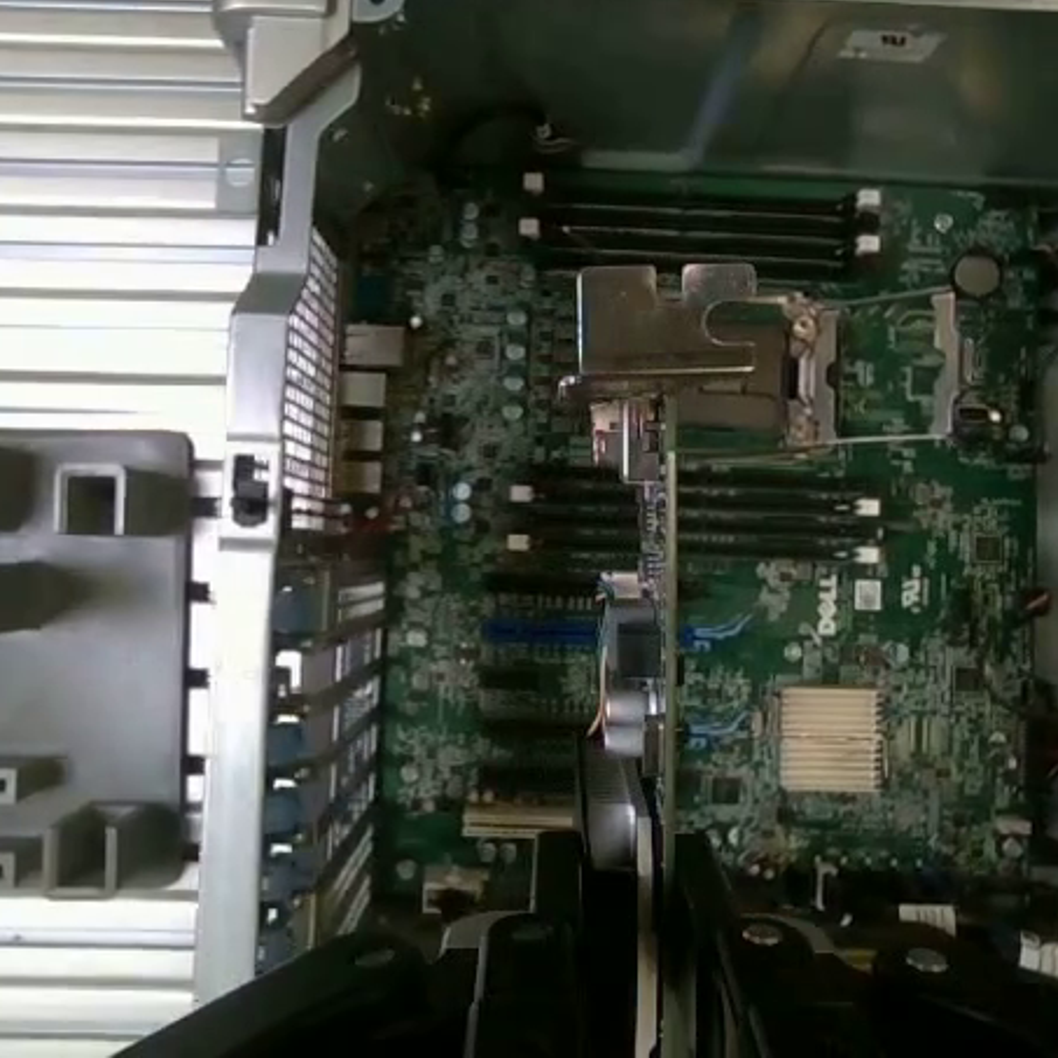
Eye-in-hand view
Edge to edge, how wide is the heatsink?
About 0.045 m.
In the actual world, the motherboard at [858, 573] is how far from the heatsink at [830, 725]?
About 0.068 m.
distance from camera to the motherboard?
About 0.407 m.
